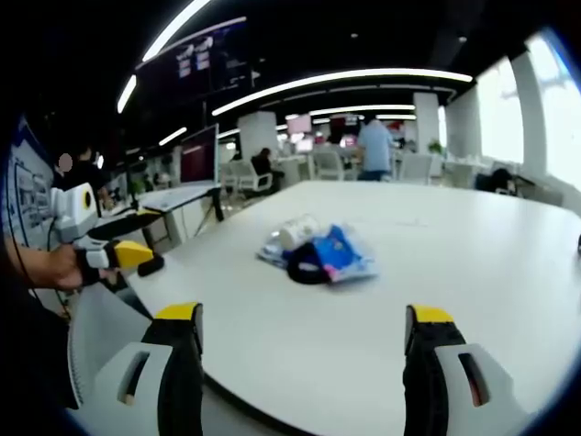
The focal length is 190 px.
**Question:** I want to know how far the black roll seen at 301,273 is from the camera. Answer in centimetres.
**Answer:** 38.1

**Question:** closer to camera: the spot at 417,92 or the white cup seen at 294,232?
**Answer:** white cup seen at 294,232

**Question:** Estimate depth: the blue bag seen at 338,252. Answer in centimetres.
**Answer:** 38.1

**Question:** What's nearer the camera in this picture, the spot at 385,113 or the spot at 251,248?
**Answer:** spot at 251,248

